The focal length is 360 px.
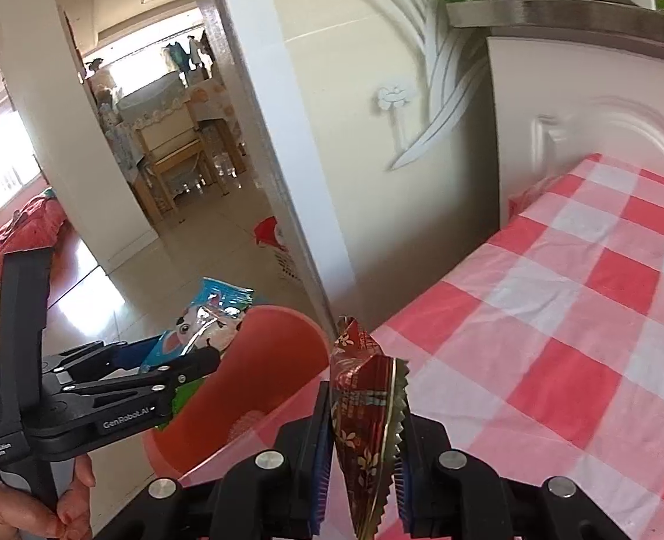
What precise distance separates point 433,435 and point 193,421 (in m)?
0.394

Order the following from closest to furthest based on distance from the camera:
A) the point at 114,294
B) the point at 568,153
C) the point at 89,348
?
1. the point at 89,348
2. the point at 568,153
3. the point at 114,294

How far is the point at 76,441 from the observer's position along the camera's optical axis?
0.129 m

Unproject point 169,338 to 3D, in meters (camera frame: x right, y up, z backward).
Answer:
(-0.128, -0.051, -0.255)

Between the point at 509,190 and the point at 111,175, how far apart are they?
2.135 m

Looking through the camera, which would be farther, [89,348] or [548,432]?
[89,348]

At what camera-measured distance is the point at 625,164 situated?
1.033ft

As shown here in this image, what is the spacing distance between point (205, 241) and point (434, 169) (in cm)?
155.3

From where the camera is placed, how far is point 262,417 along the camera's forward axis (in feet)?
1.438

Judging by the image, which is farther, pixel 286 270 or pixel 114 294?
pixel 114 294

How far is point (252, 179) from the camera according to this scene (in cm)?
240.0

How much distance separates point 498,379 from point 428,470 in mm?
135

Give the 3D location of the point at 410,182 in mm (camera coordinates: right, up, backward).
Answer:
(124, 142, -549)

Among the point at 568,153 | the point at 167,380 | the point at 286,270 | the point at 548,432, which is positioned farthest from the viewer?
the point at 286,270

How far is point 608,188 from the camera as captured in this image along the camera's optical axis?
0.290 m

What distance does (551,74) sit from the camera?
345 millimetres

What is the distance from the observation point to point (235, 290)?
0.876 ft

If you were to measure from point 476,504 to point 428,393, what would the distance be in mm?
143

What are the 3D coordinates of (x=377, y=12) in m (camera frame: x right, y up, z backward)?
(0.053, 0.354, -0.392)

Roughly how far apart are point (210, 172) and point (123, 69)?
9.809 ft

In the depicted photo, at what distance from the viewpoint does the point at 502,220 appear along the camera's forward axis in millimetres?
558

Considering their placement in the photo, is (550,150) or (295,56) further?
(550,150)

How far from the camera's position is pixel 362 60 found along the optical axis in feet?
1.360
